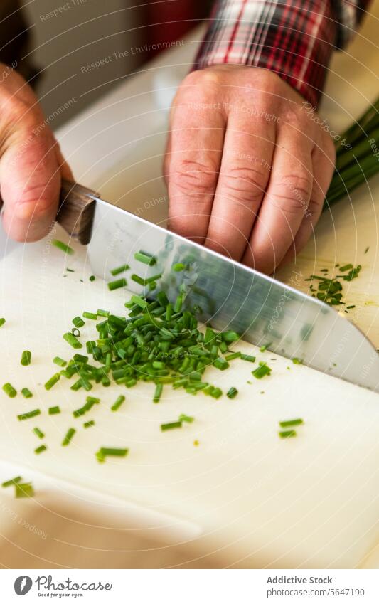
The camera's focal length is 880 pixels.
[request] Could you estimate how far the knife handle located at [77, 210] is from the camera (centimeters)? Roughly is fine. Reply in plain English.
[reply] The camera sees the knife handle located at [77, 210] at a depth of 42 cm.
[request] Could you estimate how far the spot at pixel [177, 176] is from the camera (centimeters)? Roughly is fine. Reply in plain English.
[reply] The camera sees the spot at pixel [177, 176] at a depth of 43 cm.
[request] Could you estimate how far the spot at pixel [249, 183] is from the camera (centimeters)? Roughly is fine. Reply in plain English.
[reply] The camera sees the spot at pixel [249, 183] at a depth of 42 cm.
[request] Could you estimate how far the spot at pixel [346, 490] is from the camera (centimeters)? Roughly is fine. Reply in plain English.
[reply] The camera sees the spot at pixel [346, 490] at a depth of 35 cm.
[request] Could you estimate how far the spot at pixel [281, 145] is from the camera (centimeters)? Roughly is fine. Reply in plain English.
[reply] The camera sees the spot at pixel [281, 145] at a depth of 44 cm.
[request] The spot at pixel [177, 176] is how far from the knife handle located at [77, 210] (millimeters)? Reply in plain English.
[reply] The spot at pixel [177, 176] lies at a distance from the knife handle located at [77, 210] of about 52 mm.
